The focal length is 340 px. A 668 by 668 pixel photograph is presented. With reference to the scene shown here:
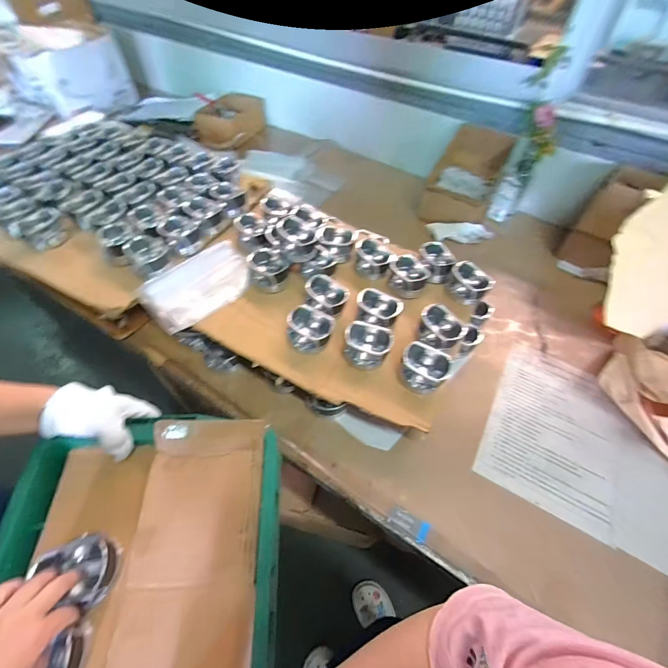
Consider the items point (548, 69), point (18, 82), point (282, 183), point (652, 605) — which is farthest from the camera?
point (18, 82)

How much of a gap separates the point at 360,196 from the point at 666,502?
857 millimetres

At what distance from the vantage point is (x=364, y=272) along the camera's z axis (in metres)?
0.676

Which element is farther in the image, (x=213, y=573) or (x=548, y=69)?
(x=548, y=69)

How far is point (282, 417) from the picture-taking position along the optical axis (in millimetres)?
568

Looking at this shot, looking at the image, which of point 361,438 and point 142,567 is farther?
point 361,438

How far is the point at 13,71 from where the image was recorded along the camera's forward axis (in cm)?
101.8

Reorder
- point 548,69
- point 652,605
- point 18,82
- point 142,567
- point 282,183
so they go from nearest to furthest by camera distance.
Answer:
point 142,567 < point 652,605 < point 548,69 < point 282,183 < point 18,82

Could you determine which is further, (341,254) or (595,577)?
(341,254)

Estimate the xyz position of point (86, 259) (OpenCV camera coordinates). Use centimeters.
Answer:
(-49.6, -15.0, 67.4)

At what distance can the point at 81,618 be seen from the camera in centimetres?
36.8

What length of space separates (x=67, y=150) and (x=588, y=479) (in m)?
1.296

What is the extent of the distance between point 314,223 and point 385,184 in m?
0.272

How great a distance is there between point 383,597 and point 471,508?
29.23 inches

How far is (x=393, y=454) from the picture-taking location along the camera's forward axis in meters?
0.547

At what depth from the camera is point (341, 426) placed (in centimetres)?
56.7

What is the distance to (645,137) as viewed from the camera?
0.632m

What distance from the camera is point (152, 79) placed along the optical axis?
1.317 metres

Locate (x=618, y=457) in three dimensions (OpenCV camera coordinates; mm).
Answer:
(451, 196, 532)

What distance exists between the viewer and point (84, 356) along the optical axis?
143.2 cm

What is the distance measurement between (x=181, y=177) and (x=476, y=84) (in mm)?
711

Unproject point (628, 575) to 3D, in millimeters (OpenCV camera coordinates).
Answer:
(399, 328, 455)

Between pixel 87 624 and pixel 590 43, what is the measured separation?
1.173 meters
